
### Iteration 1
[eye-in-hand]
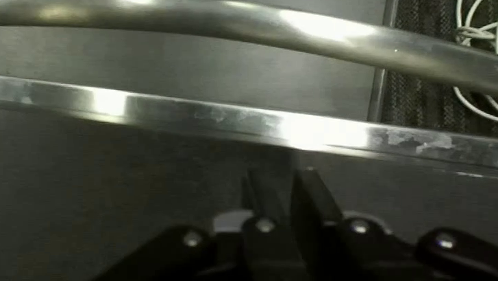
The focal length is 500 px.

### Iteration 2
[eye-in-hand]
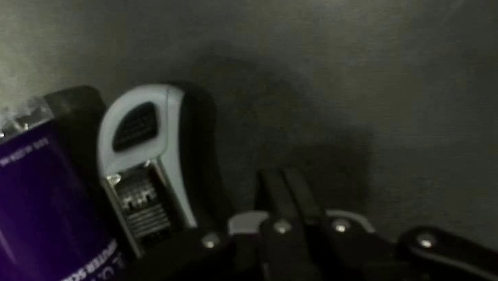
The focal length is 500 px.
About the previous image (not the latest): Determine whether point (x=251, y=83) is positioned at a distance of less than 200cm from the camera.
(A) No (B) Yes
B
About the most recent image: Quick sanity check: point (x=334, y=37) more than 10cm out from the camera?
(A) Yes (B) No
A
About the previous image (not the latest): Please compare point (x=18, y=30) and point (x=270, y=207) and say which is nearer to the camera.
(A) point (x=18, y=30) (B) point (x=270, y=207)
B
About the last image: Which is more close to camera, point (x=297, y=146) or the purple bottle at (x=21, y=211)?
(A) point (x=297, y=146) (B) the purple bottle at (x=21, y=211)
B
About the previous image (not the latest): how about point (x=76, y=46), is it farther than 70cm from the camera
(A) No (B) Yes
B
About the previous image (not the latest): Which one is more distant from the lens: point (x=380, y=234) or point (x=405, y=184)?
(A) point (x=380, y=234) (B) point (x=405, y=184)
B
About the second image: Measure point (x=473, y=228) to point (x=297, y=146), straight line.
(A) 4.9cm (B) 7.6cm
B
